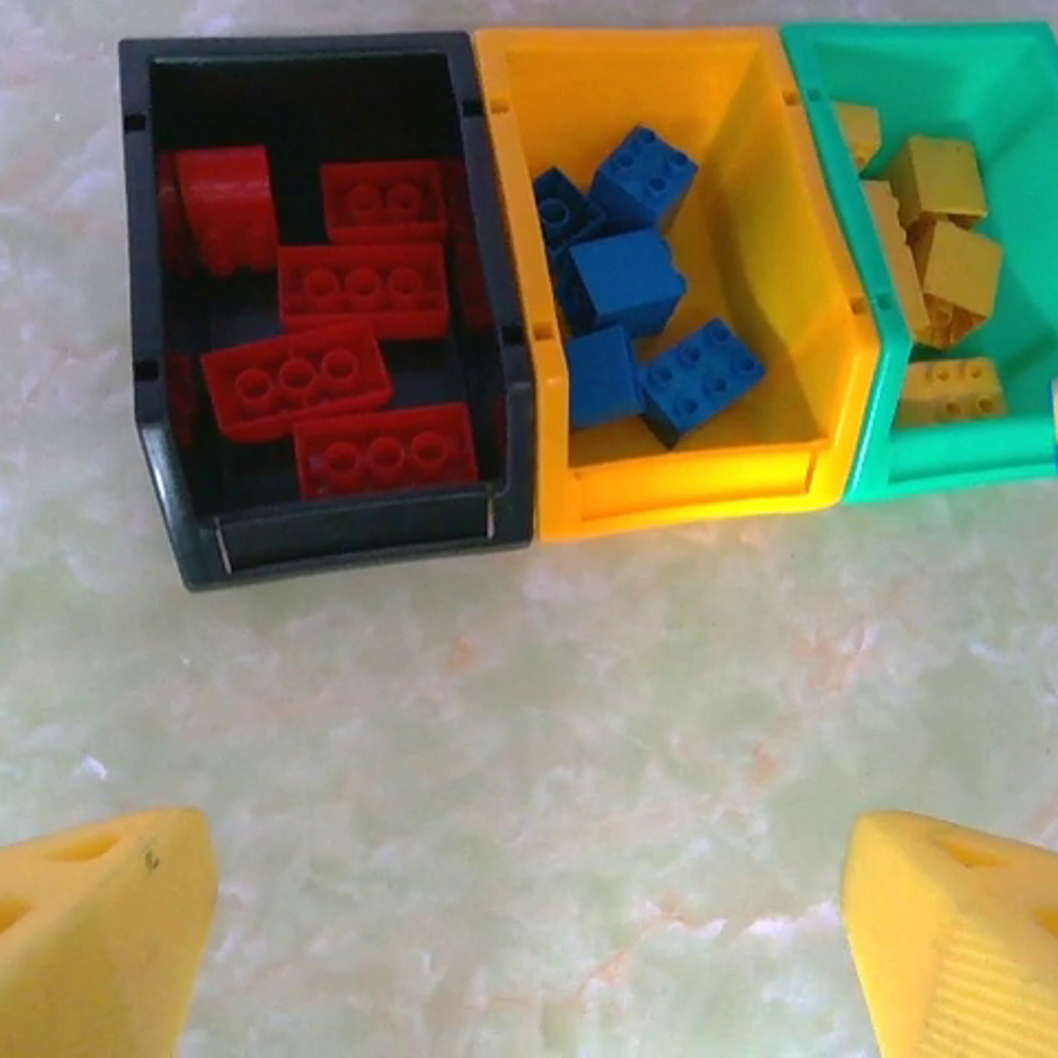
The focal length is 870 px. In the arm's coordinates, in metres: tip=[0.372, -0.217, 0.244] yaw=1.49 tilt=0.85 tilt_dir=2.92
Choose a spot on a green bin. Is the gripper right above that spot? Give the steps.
Green bin: at (1048, 219)
Going straight down, the gripper lands at: (428, 815)
Offset right in the picture ≈ 0.241 m
Offset up in the picture ≈ 0.237 m
Picture right, in the arm's axes = (cos(yaw), sin(yaw)) = (cos(1.49), sin(1.49)) = (0.081, 0.997)
Picture up, in the arm's axes = (-sin(yaw), cos(yaw)) = (-0.997, 0.081)
Move = offset right × picture right + offset up × picture up = 0.241 × (0.081, 0.997) + 0.237 × (-0.997, 0.081) = (-0.217, 0.259) m
Goal = tip + move = (0.372, -0.217) + (-0.217, 0.259) = (0.155, 0.042) m
Distance to move = √((-0.217)² + 0.259²) = 0.338 m
Lined up (within 0.02 m)? 0.338 ≥ 0.02, so no
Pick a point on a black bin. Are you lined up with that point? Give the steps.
Black bin: at (146, 441)
Going straight down, the gripper lands at: (428, 815)
Offset right in the picture ≈ -0.092 m
Offset up in the picture ≈ 0.103 m
Picture right, in the arm's axes = (cos(yaw), sin(yaw)) = (cos(1.49), sin(1.49)) = (0.081, 0.997)
Picture up, in the arm's axes = (-sin(yaw), cos(yaw)) = (-0.997, 0.081)
Move = offset right × picture right + offset up × picture up = -0.092 × (0.081, 0.997) + 0.103 × (-0.997, 0.081) = (-0.110, -0.083) m
Goal = tip + move = (0.372, -0.217) + (-0.110, -0.083) = (0.262, -0.300) m
Distance to move = √((-0.110)² + (-0.083)²) = 0.138 m
Lined up (within 0.02 m)? 0.138 ≥ 0.02, so no
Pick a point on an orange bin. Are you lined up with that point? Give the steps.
Orange bin: at (695, 481)
Going straight down, the gripper lands at: (428, 815)
Offset right in the picture ≈ 0.089 m
Offset up in the picture ≈ 0.117 m
Picture right, in the arm's axes = (cos(yaw), sin(yaw)) = (cos(1.49), sin(1.49)) = (0.081, 0.997)
Picture up, in the arm's axes = (-sin(yaw), cos(yaw)) = (-0.997, 0.081)
Move = offset right × picture right + offset up × picture up = 0.089 × (0.081, 0.997) + 0.117 × (-0.997, 0.081) = (-0.109, 0.098) m
Goal = tip + move = (0.372, -0.217) + (-0.109, 0.098) = (0.263, -0.119) m
Distance to move = √((-0.109)² + 0.098²) = 0.147 m
Lined up (within 0.02 m)? 0.147 ≥ 0.02, so no
